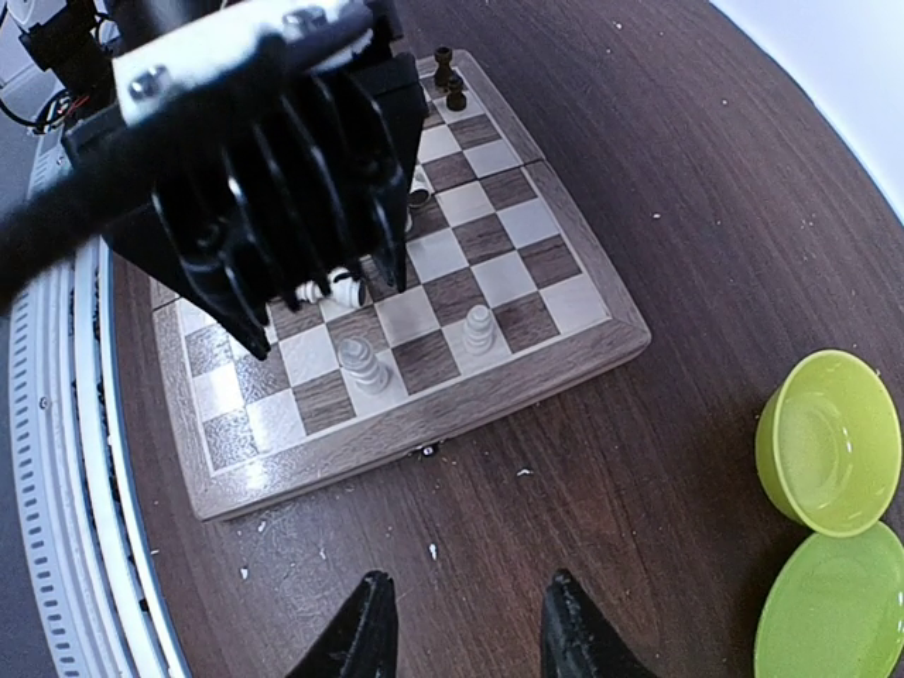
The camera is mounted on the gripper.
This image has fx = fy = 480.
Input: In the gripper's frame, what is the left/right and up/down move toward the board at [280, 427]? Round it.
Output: The sideways and vertical offset from the gripper's axis to the board at [280, 427] is 10 centimeters to the left and 6 centimeters down.
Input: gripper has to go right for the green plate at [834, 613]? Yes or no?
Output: Yes
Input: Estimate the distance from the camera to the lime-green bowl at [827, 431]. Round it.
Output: The lime-green bowl at [827, 431] sits about 25 centimeters away.
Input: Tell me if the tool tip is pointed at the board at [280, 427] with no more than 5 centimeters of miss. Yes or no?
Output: No
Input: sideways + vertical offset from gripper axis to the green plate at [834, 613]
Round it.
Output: In the tool frame, pointing the fingers straight at the green plate at [834, 613] calls for a shift of 25 centimeters to the right and 17 centimeters down.
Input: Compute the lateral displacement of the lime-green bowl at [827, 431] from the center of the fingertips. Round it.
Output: Best guess: 25 centimeters to the right.
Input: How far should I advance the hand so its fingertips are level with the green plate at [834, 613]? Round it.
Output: 6 centimeters ahead.
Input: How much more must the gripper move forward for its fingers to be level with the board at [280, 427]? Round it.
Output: Something like 15 centimeters.
